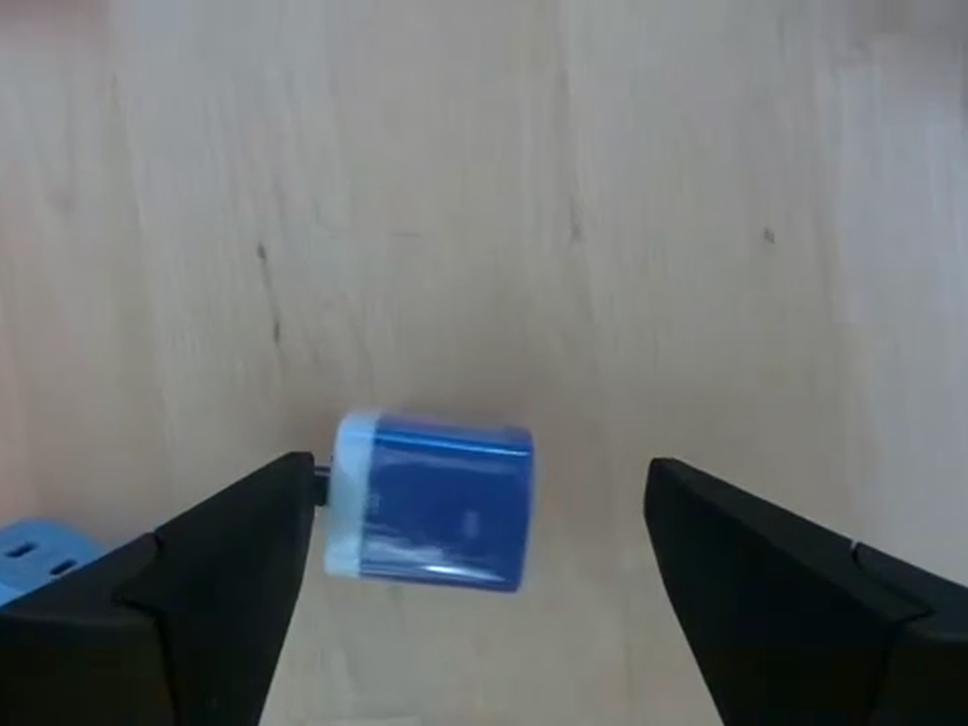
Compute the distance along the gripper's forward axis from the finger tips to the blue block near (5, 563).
1.0 centimeters
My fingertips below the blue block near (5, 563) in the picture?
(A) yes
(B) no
(B)
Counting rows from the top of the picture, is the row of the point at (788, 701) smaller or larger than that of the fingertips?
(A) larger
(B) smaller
(A)
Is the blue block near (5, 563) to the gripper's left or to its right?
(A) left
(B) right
(A)
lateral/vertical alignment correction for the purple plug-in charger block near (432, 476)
left: 0.8 centimeters, then up: 0.0 centimeters
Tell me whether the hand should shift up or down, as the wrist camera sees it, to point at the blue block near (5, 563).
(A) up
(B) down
(B)
